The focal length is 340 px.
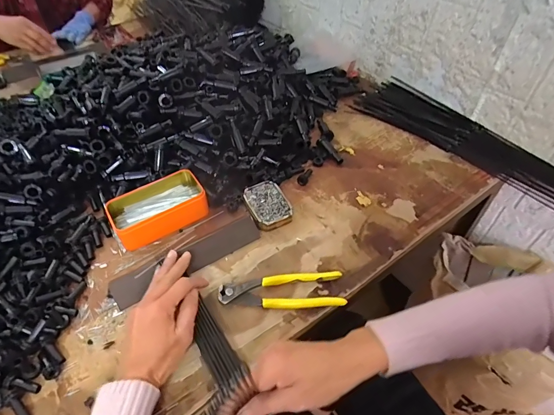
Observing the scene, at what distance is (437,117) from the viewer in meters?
0.666

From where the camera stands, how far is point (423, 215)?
541 mm

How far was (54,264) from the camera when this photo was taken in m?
0.475

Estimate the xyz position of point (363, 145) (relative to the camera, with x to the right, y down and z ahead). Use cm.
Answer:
(16.5, -11.9, 65.6)

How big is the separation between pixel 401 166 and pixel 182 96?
0.426 metres

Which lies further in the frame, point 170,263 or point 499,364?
point 499,364

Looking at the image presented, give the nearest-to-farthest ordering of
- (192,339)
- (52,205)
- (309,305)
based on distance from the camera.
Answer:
(192,339), (309,305), (52,205)

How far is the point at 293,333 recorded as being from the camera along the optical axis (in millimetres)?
436

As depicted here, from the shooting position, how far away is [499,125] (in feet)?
2.005

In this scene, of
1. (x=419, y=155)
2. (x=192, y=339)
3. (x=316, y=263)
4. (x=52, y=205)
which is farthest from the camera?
(x=419, y=155)

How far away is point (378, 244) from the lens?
1.689 ft

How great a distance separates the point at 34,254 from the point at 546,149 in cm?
81.2

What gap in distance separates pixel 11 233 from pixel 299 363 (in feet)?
1.462

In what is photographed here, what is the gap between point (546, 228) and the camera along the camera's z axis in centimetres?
64.0

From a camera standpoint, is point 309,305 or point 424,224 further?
point 424,224

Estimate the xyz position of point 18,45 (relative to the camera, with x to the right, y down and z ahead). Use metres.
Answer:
(-0.620, -0.390, 0.809)

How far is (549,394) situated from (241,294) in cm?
51.1

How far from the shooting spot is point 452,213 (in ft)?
1.788

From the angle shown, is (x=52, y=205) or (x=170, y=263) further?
(x=52, y=205)

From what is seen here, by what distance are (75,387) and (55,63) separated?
0.797 metres

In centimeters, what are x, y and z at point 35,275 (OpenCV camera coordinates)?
(-33.1, 9.4, 46.3)

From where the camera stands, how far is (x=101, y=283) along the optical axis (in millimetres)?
479

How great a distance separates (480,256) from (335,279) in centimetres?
44.2
